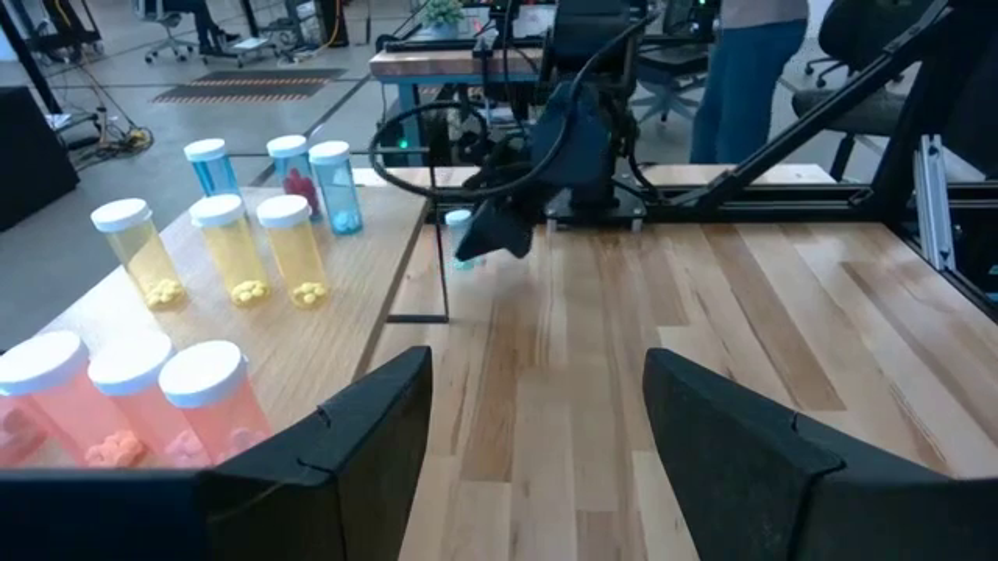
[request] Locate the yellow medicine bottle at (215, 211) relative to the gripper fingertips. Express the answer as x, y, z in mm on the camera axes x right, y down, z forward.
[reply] -165, -59, 162
